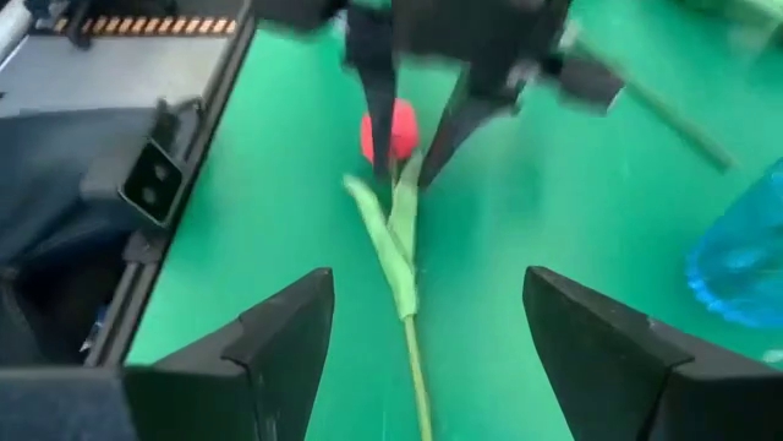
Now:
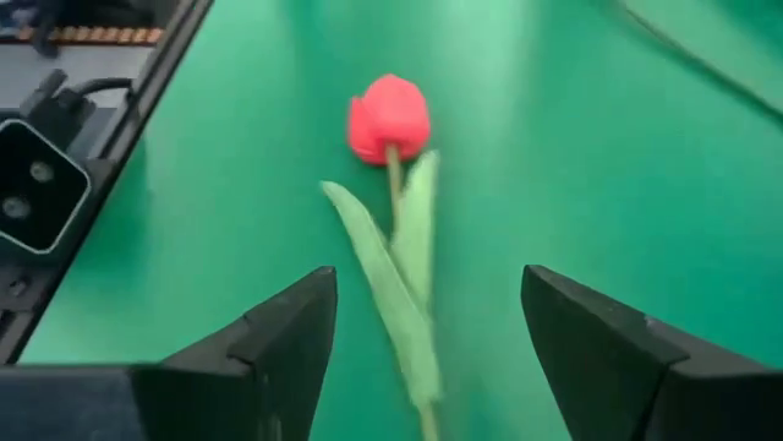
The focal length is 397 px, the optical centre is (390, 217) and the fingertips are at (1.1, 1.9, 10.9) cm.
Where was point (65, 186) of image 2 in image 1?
[171, 180]
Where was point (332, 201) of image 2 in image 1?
[349, 192]
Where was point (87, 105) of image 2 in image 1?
[178, 123]
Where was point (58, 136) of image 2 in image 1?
[161, 145]
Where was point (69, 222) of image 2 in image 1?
[173, 205]
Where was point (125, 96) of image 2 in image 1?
[197, 110]
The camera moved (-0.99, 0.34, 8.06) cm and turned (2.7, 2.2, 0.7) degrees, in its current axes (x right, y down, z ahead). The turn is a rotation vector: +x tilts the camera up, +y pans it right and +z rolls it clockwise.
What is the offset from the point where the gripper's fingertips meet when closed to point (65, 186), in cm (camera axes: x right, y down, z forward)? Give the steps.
Same point in image 1: (171, 180)
Lens distortion: small
With the camera's turn undone = (171, 180) rotated by (-2.7, -2.2, -0.7) degrees = (151, 201)
Disparity in x = 151 - 65 = 86 px
Pixels from centre = 151 - 390 = -239 px
Depth = (focal length * move right - pixels from centre * move ahead) / disparity = (397 * (-0.99) - (-239) * 8.06) / 86 = (-393.03 - (-1926.34)) / 86 = 1533.31 / 86 = 17.8 cm
Right of the camera: about -14.8 cm
Down from the camera: about -1.4 cm
From the fingertips = (right, down, depth) - fingertips = (-14.8, -1.4, 17.8) - (1.1, 1.9, 10.9) = (-15.9, -3.3, 6.9) cm
Would the fingertips close on that exact spot? no
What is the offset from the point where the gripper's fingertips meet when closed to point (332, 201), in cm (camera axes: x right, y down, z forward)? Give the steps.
Same point in image 1: (349, 192)
Lens distortion: small
With the camera's turn undone = (349, 192) rotated by (-2.7, -2.2, -0.7) degrees = (333, 211)
Disparity in y = 211 - 201 = 10 px
Pixels from centre = 211 - 217 = -6 px
Depth = (focal length * move down - pixels from centre * move ahead) / disparity = (397 * 0.34 - (-6) * 8.06) / 10 = (134.98 - (-48.36)) / 10 = 183.34 / 10 = 18.3 cm
Right of the camera = (x - centre x) * depth / focal length = (332 - 390) * 18.3 / 397 = -2.7 cm
Down from the camera = (y - centre y) * depth / focal length = (201 - 217) * 18.3 / 397 = -0.7 cm
From the fingertips = (right, down, depth) - fingertips = (-2.7, -0.7, 18.3) - (1.1, 1.9, 10.9) = (-3.8, -2.6, 7.4) cm
Would the fingertips close on that exact spot? no
